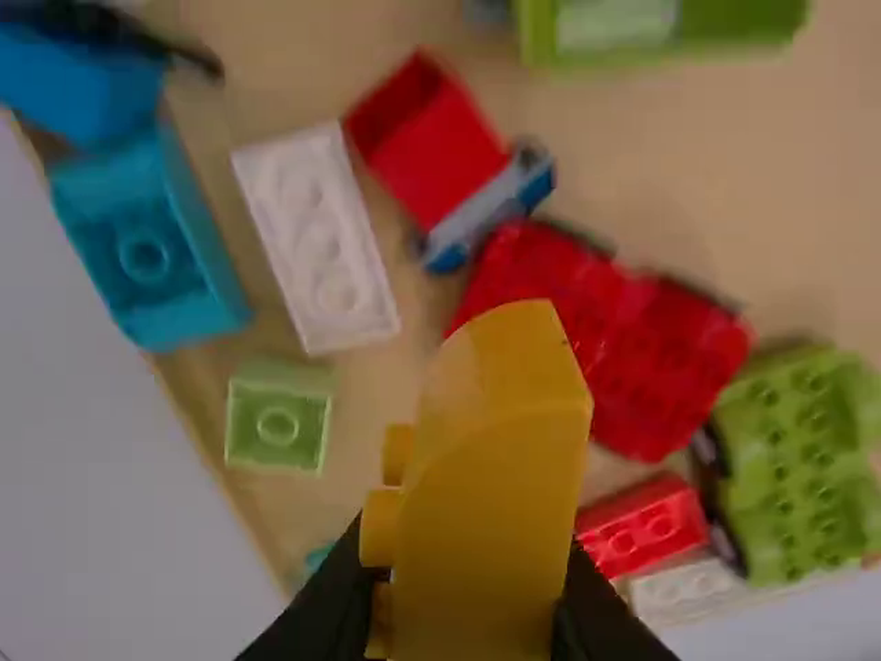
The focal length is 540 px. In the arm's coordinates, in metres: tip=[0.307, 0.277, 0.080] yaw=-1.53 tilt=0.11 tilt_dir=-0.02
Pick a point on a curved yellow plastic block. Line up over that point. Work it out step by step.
Curved yellow plastic block: at (482, 536)
Spot straight below the gripper: (455, 530)
Offset right in the image ≈ 0.003 m
Offset up in the image ≈ 0.022 m
Image right, in the arm's axes = (cos(yaw), sin(yaw)) = (cos(-1.53), sin(-1.53)) = (0.041, -0.999)
Image up, in the arm's axes = (-sin(yaw), cos(yaw)) = (0.999, 0.041)
Move = offset right × image right + offset up × image up = 0.003 × (0.041, -0.999) + 0.022 × (0.999, 0.041) = (0.022, -0.002) m
New position = tip + move = (0.307, 0.277) + (0.022, -0.002) = (0.329, 0.275) m
Distance to move = √(0.022² + (-0.002)²) = 0.022 m
Lined up before the move (within 0.02 m)? 0.022 ≥ 0.02, so no
